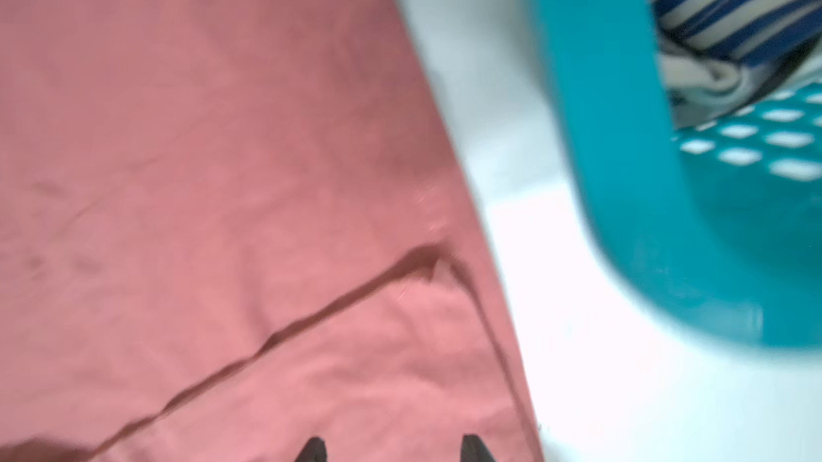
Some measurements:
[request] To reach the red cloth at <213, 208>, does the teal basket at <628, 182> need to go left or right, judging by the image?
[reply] left
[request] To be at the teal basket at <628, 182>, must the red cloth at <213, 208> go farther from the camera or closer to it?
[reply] closer
